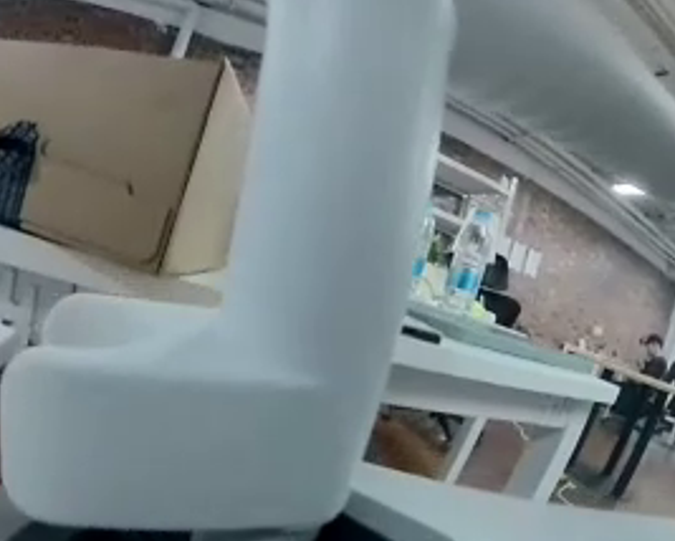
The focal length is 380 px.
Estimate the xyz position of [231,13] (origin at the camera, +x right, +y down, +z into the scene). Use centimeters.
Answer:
(-77.8, -219.8, 279.6)

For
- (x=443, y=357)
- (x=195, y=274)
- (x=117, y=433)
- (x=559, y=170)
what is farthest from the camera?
(x=559, y=170)

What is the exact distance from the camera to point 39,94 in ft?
0.600

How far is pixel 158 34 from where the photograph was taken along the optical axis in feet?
8.553

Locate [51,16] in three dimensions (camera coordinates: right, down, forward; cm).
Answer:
(-222.4, -219.6, 221.4)

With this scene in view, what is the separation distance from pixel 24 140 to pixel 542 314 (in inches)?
203.12

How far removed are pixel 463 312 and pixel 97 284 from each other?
2.141 feet

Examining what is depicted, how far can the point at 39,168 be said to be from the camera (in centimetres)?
18.4

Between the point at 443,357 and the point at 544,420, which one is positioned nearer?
the point at 443,357

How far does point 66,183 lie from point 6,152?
52 mm

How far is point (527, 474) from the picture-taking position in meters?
0.526

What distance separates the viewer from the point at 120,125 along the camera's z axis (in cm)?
18.9

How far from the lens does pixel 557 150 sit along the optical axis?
377.2cm

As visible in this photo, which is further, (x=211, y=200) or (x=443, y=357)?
(x=443, y=357)

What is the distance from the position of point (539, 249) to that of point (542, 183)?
0.726 m

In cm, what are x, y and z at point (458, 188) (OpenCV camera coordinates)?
(116.0, -76.1, 369.0)

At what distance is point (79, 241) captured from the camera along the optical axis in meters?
0.190

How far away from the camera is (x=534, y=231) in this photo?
436.2cm

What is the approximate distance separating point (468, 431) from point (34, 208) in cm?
147.0

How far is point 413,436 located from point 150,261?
2149 millimetres

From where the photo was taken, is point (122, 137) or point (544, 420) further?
point (544, 420)

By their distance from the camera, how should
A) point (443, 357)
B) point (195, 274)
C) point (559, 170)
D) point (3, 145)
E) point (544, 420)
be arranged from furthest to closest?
point (559, 170), point (544, 420), point (443, 357), point (195, 274), point (3, 145)

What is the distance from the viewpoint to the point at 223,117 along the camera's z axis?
0.709 ft
